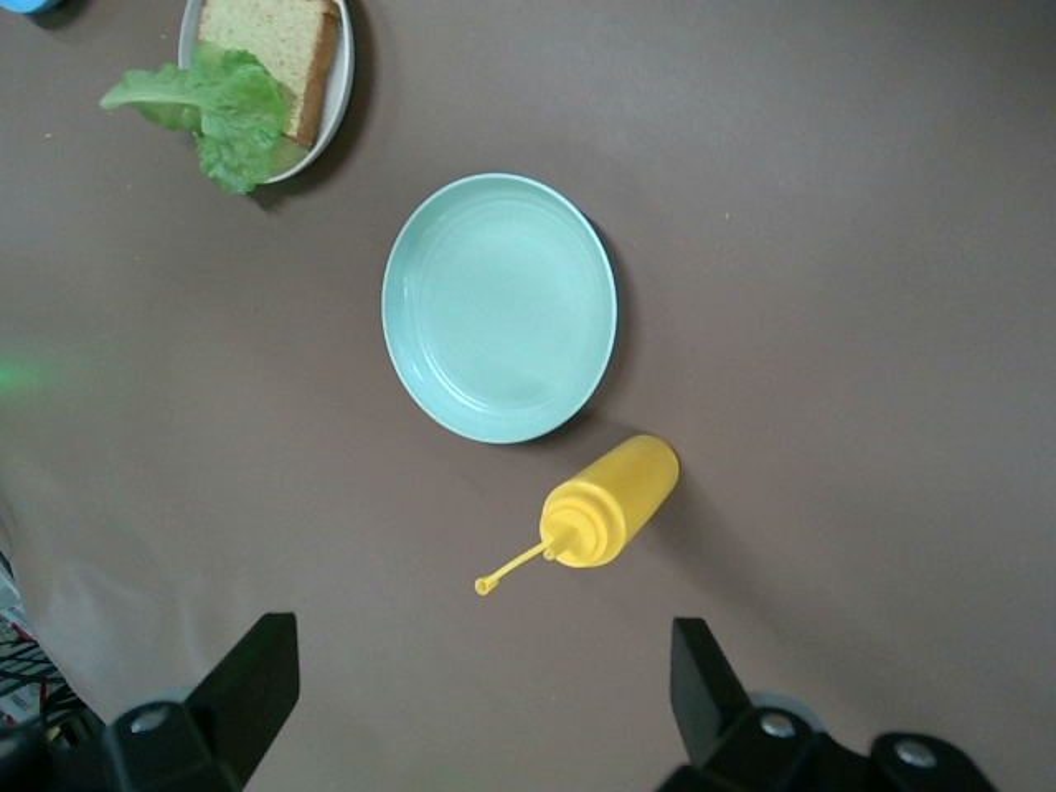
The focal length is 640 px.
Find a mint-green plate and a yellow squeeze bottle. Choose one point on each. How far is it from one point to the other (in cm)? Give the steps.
Mint-green plate: at (500, 289), depth ≈ 49.0 cm
Yellow squeeze bottle: at (599, 510), depth ≈ 33.2 cm
Offset in the image plane ≈ 15.4 cm
Depth offset = 49.0 - 33.2 = 15.8 cm
Straight-line distance = √(offset in the image plane² + depth offset²) = √(15.4² + 15.8²) = 22.1 cm
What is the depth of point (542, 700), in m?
0.537
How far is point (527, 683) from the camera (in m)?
0.541
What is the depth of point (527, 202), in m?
0.462
